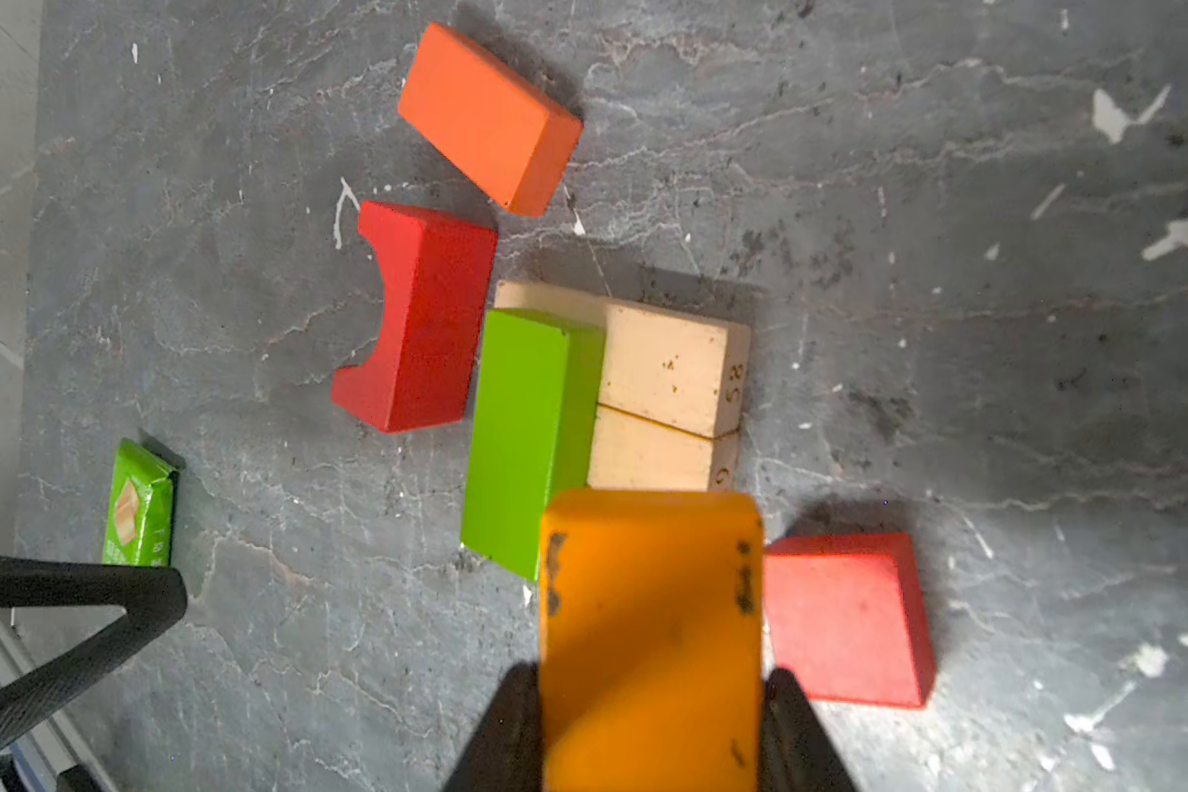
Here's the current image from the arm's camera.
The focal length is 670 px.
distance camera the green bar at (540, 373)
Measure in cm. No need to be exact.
16 cm

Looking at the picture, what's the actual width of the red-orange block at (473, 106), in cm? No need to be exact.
3 cm

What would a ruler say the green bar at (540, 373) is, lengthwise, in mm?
62 mm

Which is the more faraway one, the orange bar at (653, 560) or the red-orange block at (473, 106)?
the red-orange block

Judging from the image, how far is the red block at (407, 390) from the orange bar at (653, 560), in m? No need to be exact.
0.14 m

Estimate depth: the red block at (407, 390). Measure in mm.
199 mm

